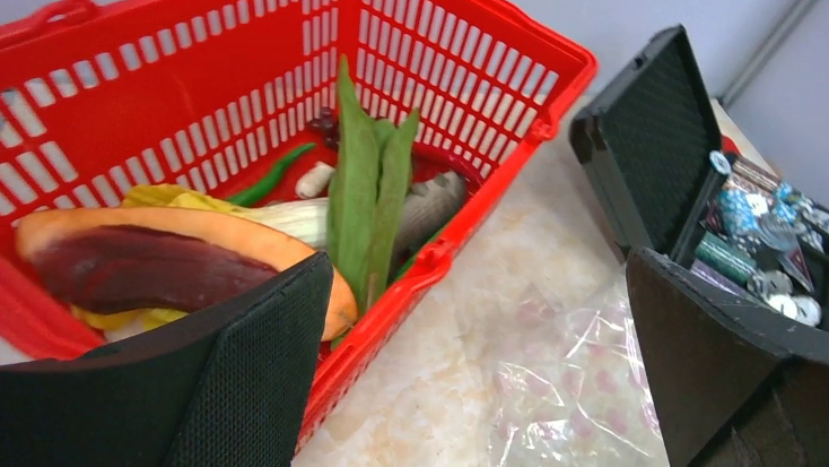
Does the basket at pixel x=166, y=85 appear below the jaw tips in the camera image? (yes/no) No
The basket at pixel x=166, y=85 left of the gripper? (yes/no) Yes
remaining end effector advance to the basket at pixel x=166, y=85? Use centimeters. About 25.6 cm
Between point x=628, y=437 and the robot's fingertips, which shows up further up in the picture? The robot's fingertips
